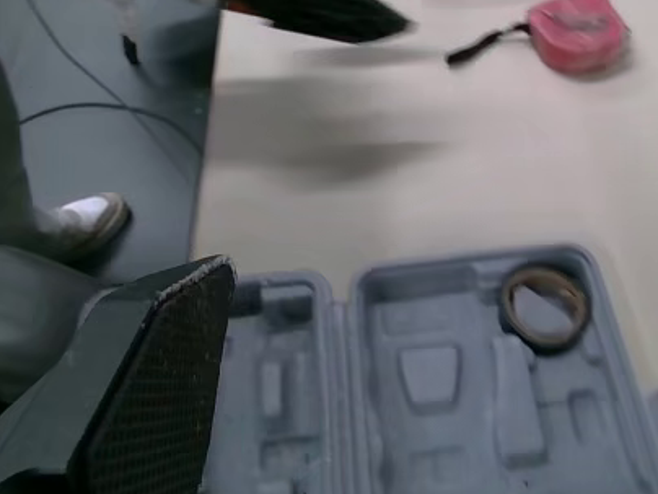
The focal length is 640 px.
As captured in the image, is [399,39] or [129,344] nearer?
[129,344]

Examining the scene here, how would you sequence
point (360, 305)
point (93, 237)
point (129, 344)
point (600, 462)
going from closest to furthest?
point (129, 344) → point (600, 462) → point (360, 305) → point (93, 237)

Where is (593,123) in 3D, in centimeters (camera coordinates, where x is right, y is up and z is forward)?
(15.8, 7.4, 36.4)

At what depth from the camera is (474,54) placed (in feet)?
1.323

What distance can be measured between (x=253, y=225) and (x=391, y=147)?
3.64 inches

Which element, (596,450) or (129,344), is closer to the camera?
(129,344)

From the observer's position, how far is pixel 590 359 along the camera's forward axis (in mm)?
281

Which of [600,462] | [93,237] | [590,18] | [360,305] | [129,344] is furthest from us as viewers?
[93,237]

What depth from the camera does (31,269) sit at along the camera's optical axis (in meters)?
0.443

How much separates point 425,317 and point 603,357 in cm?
8.3

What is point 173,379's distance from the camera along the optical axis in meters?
0.079

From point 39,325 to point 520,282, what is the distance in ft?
1.007

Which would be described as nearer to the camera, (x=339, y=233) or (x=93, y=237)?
(x=339, y=233)

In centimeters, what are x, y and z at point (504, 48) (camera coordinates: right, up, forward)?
(11.5, 13.1, 40.5)

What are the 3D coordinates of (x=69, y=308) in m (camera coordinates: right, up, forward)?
(-0.172, -0.040, 0.448)

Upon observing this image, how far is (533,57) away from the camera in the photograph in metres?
0.398

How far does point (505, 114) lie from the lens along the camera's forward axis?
0.376m

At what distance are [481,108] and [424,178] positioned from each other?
64 mm

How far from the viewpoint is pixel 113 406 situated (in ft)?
0.213

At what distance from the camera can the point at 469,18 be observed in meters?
0.424

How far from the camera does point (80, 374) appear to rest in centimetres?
6.8

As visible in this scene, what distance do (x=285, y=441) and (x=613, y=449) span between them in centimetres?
13.9

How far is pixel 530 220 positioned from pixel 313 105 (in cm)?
15.4
